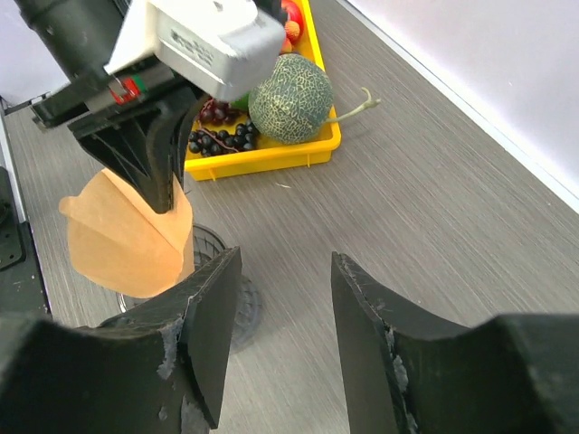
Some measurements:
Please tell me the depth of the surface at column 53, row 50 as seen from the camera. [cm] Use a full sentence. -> Looking through the camera, the surface at column 53, row 50 is about 17.8 cm away.
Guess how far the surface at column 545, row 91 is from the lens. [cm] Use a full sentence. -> Relative to the camera, the surface at column 545, row 91 sits at a depth of 48.0 cm.
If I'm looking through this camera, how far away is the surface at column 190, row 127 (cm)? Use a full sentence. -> From the viewpoint of this photo, the surface at column 190, row 127 is 22.8 cm away.
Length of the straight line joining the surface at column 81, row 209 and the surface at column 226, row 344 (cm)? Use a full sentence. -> The distance of the surface at column 81, row 209 from the surface at column 226, row 344 is about 19.6 cm.
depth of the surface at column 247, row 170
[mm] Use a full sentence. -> In camera coordinates, the surface at column 247, row 170 has a depth of 551 mm.
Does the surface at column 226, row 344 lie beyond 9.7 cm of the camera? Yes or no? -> yes
